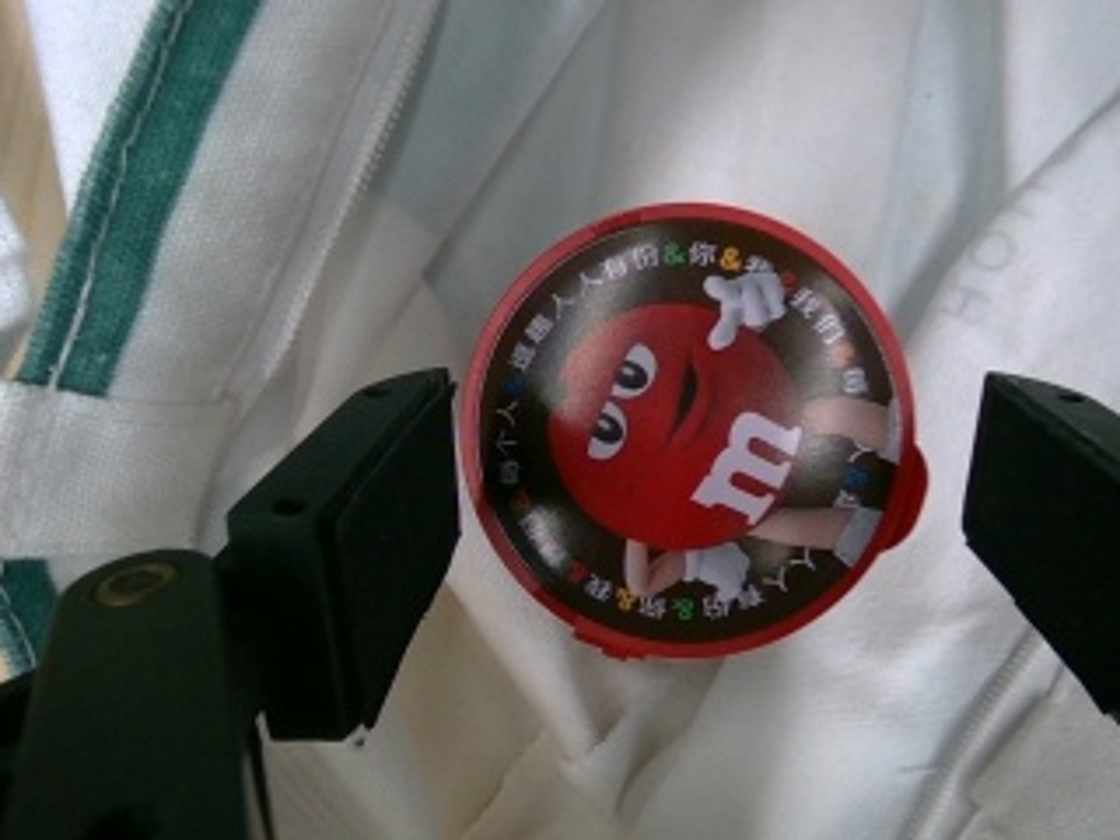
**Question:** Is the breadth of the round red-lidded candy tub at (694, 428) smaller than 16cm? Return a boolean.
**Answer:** True

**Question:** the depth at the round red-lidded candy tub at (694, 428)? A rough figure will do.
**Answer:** 10cm from the camera.

